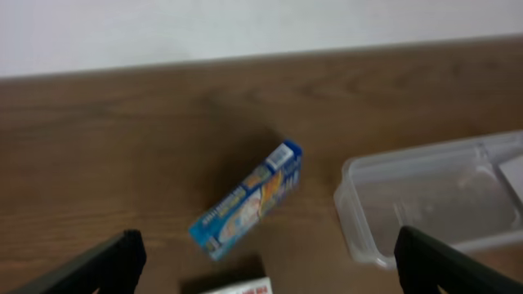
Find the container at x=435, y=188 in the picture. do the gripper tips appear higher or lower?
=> Lower.
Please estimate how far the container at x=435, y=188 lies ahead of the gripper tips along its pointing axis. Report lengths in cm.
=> 29.0 cm.
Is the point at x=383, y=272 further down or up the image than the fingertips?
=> Down.
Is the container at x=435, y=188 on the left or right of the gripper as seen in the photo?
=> Right.
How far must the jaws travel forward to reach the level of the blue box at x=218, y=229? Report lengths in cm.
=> 15.5 cm.
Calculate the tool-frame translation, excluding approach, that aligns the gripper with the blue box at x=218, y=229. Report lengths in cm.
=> Left by 4.9 cm, down by 13.9 cm.
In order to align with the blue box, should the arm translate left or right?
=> Left.
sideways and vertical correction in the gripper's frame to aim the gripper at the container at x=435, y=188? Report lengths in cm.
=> Right by 28.3 cm, down by 17.7 cm.
